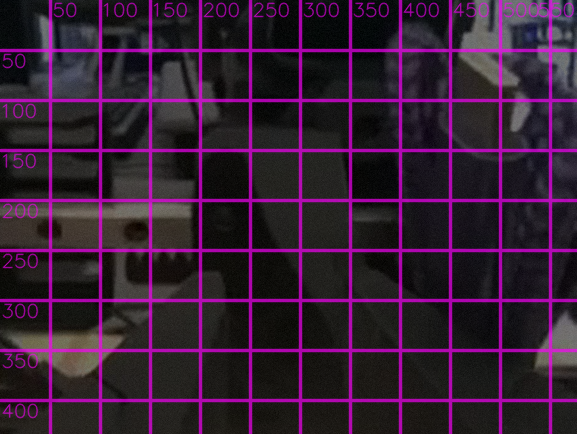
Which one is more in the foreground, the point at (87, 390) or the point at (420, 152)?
the point at (87, 390)
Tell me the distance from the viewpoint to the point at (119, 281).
0.200 m
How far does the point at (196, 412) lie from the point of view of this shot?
0.072 m
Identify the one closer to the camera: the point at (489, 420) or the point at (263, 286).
the point at (489, 420)
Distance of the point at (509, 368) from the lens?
0.079 m
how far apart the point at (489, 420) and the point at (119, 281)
0.142 m
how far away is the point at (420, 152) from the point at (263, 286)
0.083 m
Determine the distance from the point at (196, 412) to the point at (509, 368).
0.030 m
